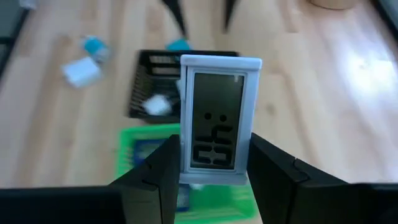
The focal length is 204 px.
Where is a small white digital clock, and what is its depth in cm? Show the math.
Pixel: (219, 121)
Endpoints: (219, 184), (221, 56)
Size in the image = √((221 - 219)² + (184 - 56)²) = 128 px
Physical size ≈ 5.9 cm
Distance from the camera = focal length × physical size / size in the image = 204 × 5.9 / 128 = 9.4 cm
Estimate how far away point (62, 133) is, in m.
0.30
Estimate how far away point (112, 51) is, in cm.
37.3
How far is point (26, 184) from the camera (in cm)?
27.3
